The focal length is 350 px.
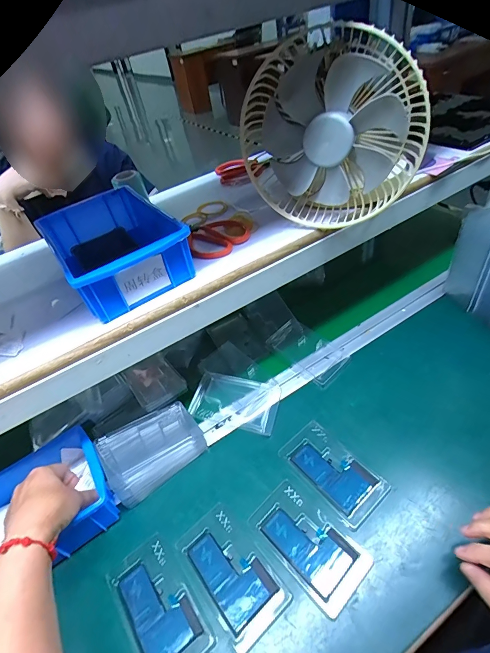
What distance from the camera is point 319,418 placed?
503 millimetres

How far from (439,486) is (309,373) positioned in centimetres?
22.5

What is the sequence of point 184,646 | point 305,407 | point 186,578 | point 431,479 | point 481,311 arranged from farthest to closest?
point 481,311 > point 305,407 > point 431,479 > point 186,578 > point 184,646

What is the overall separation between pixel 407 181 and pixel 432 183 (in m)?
0.183

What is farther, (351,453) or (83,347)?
(351,453)

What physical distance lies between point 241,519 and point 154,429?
0.167 metres

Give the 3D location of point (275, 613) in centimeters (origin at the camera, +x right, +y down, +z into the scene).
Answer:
(3.2, 29.7, 36.2)

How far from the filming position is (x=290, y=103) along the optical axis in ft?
1.232

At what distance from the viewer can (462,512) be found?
1.331 feet

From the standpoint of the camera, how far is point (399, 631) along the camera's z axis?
0.343 m

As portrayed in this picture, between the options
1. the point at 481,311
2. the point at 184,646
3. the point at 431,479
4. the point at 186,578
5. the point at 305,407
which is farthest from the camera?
the point at 481,311

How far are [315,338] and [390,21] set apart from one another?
671 mm

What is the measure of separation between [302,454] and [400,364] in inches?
8.99

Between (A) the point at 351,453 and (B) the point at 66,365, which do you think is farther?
(A) the point at 351,453

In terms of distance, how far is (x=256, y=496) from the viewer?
44.4cm

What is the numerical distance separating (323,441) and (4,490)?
1.453 ft

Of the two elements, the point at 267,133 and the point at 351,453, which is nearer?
the point at 267,133

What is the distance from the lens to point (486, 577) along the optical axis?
32.5 centimetres

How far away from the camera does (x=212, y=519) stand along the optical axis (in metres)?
0.431

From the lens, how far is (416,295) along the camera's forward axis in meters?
0.652

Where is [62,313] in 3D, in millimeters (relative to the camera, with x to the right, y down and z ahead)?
(-216, -16, 413)

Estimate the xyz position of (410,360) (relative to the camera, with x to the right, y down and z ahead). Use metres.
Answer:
(0.270, 0.055, 0.571)

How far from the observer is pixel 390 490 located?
427 mm
